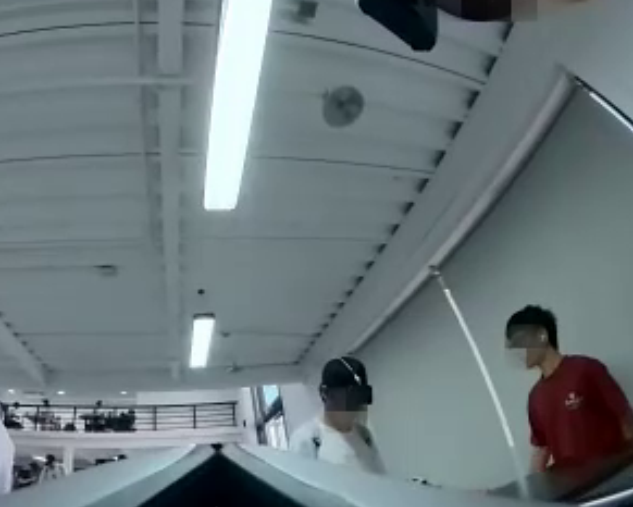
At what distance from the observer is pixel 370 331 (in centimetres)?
358.7

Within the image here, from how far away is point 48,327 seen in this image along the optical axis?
8.604 ft

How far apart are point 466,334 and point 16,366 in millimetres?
5169

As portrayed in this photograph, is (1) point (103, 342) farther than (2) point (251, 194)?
Yes

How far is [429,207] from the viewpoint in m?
2.604

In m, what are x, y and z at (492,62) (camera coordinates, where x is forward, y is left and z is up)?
(1.898, -1.117, 1.146)

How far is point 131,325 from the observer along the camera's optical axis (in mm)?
2972

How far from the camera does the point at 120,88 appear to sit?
1342 millimetres

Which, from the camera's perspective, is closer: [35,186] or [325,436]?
[325,436]

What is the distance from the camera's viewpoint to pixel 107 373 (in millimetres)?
3672

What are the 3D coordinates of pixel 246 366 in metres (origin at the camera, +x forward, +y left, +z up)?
(4.493, 0.946, -1.627)

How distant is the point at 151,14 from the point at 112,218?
1.300 metres

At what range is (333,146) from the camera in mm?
2057

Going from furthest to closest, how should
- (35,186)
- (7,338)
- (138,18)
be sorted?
1. (7,338)
2. (35,186)
3. (138,18)

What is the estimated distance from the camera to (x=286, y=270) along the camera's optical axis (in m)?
2.931

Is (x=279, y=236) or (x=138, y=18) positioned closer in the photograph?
(x=138, y=18)

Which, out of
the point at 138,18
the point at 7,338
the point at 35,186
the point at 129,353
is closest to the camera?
the point at 138,18

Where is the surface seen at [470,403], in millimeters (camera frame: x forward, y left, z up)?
(2643, -1345, -1203)

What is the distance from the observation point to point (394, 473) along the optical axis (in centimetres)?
321.6

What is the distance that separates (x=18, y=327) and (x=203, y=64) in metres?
3.230

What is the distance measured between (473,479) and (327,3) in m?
3.449

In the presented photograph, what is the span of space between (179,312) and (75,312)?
1.071m

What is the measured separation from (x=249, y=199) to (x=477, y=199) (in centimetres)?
158.3
